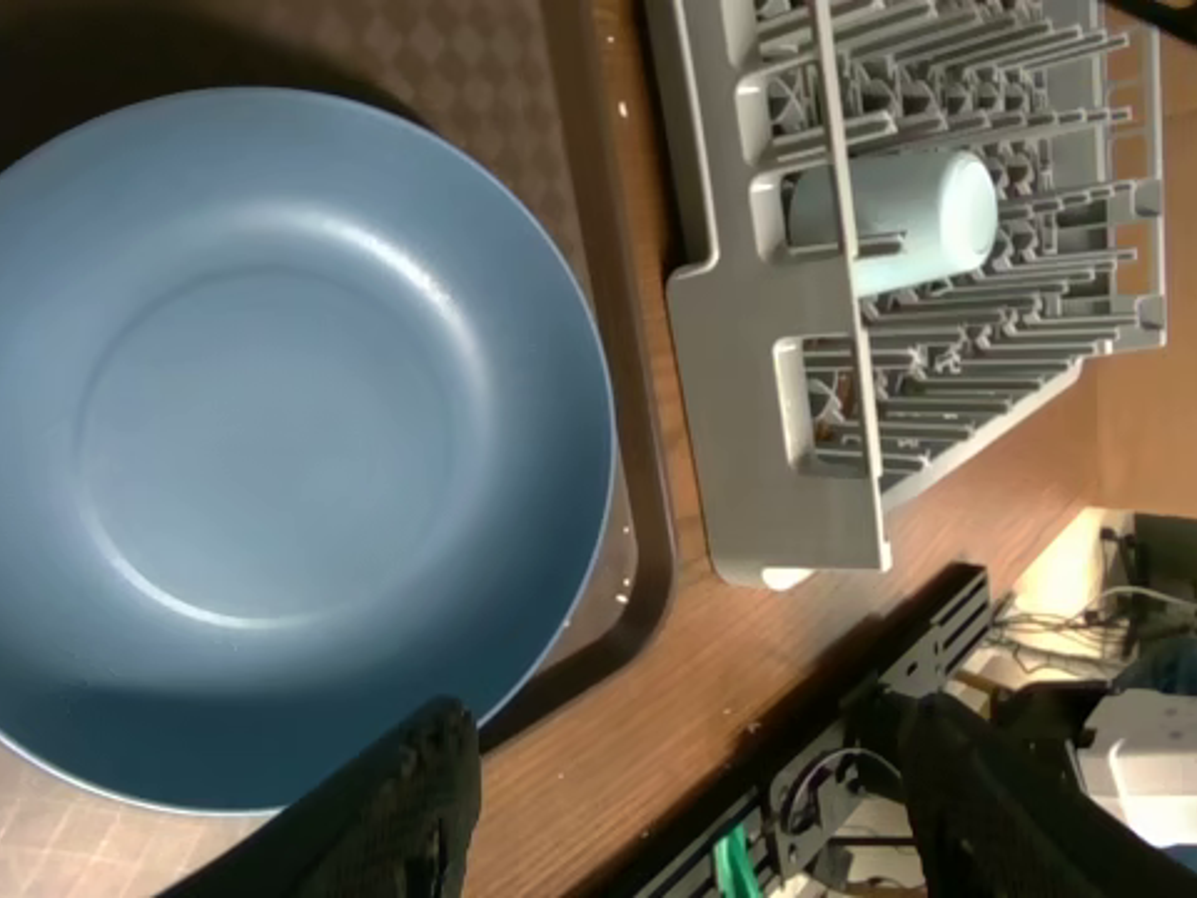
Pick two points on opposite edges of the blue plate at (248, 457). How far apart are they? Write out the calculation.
Real size ≈ 19.2 cm
Edges: (246, 91), (246, 809)
Size in the image = 809 − 91 = 718 px
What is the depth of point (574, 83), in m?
0.339
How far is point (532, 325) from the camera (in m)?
0.295
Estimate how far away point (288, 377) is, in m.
0.264
